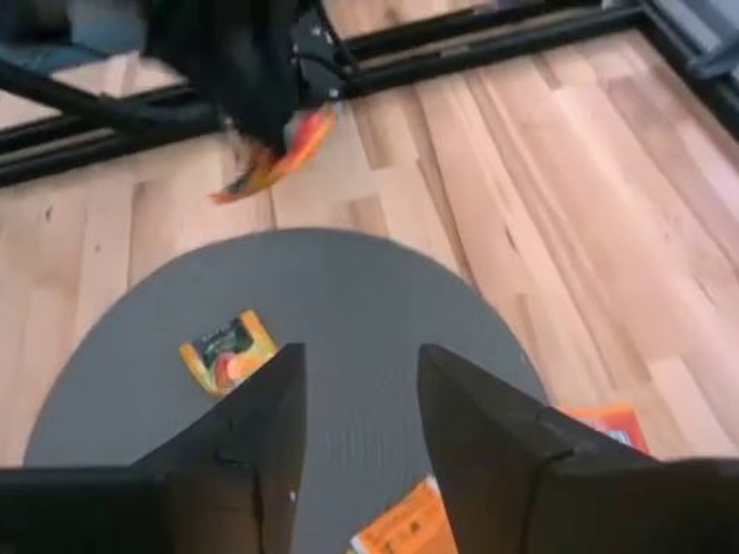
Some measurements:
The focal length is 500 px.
Estimate the true distance between the surface at (333,222) and the surface at (501,179). Answer in cm.
Approx. 14.8 centimetres.
Along the viewing direction, how far away is the surface at (648,450) (cm)?
Approx. 32.2 centimetres.
Report the depth value at the surface at (333,222). Answer in cm.
Approx. 43.2 centimetres.
distance camera the surface at (501,179)
Answer in cm.
Approx. 44.1 centimetres.
Which one is closer up, the surface at (684,217) or the surface at (501,82)?
The surface at (684,217).
What's the distance to the surface at (56,225) from the camera position (cm)?
Approx. 45.8 centimetres.
